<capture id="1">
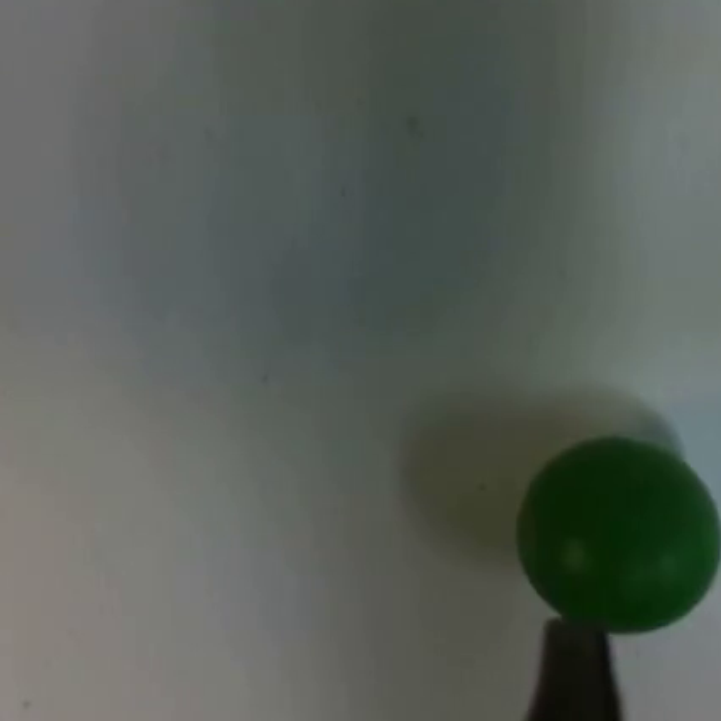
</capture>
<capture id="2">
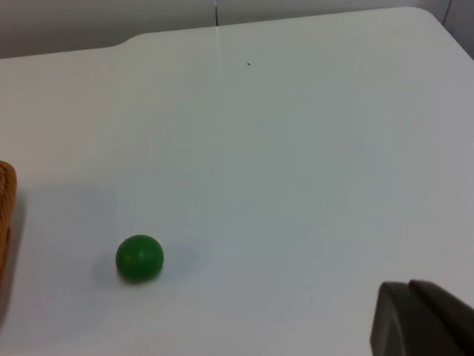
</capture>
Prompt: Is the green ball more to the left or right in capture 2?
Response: left

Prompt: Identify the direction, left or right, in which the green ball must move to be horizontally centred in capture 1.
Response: left

